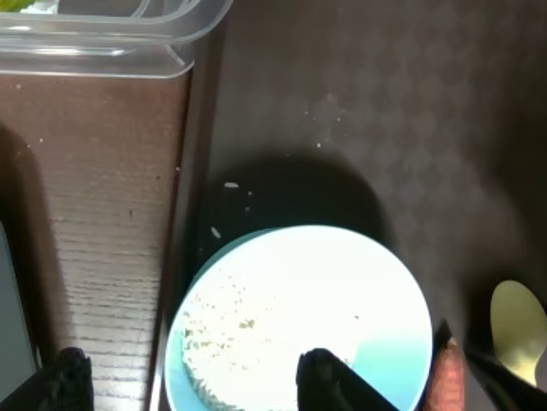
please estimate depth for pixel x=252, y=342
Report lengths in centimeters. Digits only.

24.5

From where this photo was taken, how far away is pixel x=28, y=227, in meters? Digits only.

0.222

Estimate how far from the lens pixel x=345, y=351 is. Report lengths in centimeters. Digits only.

26.4

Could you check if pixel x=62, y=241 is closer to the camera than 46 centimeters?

Yes

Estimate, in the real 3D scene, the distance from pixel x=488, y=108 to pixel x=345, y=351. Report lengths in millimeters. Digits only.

146

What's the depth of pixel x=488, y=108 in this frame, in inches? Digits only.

10.9

